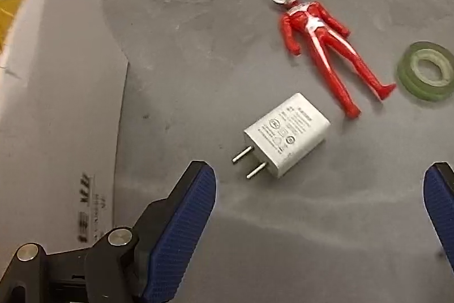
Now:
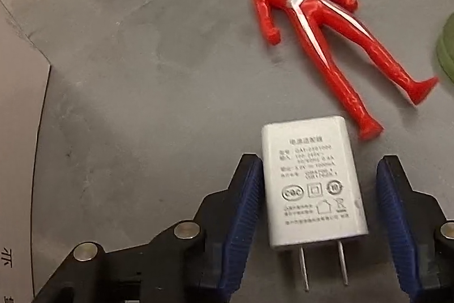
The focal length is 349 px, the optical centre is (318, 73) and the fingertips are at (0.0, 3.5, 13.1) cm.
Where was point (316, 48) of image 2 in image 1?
[323, 60]
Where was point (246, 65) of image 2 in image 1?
[274, 66]
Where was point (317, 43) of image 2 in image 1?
[324, 57]
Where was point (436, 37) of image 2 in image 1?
[398, 59]
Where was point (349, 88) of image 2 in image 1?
[342, 86]
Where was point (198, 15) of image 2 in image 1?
[239, 28]
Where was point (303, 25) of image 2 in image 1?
[315, 44]
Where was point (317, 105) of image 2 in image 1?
[320, 94]
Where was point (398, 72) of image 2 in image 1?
[372, 79]
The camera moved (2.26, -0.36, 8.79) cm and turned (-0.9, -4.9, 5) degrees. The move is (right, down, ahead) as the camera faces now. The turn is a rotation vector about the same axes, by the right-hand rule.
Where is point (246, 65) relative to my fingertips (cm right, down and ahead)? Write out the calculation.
Same point in image 1: (274, 66)
Lens distortion: small
Without the rotation = (274, 66) rotated by (0.9, 4.9, -5) degrees = (303, 63)
Disparity in x = 303 - 246 = 57 px
Pixels from centre = 303 - 318 = -15 px
Depth = (focal length · move right - pixels from centre · move ahead) / disparity = (349 · 2.26 - (-15) · 8.79) / 57 = (788.74 - (-131.85)) / 57 = 920.59 / 57 = 16.2 cm
Right of the camera = (x - centre x) · depth / focal length = (246 - 318) · 16.2 / 349 = -3.3 cm
Down from the camera = (y - centre y) · depth / focal length = (65 - 73) · 16.2 / 349 = -0.4 cm
From the fingertips = (right, down, depth) - fingertips = (-3.3, -0.4, 16.2) - (0.0, 3.5, 13.1) = (-3.3, -3.9, 3.1) cm
If I closed now, would that point be between the fingertips? no
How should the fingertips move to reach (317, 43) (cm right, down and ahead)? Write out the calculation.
Same point in image 1: (324, 57)
Lens distortion: small
Without the rotation = (324, 57) rotated by (0.9, 4.9, -5) degrees = (352, 50)
Disparity in x = 352 - 317 = 35 px
Pixels from centre = 352 - 318 = 34 px
Depth = (focal length · move right - pixels from centre · move ahead) / disparity = (349 · 2.26 - 34 · 8.79) / 35 = (788.74 - 298.86) / 35 = 489.88 / 35 = 14.0 cm
Right of the camera = (x - centre x) · depth / focal length = (317 - 318) · 14.0 / 349 = 0.0 cm
Down from the camera = (y - centre y) · depth / focal length = (43 - 73) · 14.0 / 349 = -1.2 cm
From the fingertips = (right, down, depth) - fingertips = (0.0, -1.2, 14.0) - (0.0, 3.5, 13.1) = (0.0, -4.7, 0.9) cm
If I closed now, would that point be between the fingertips? no
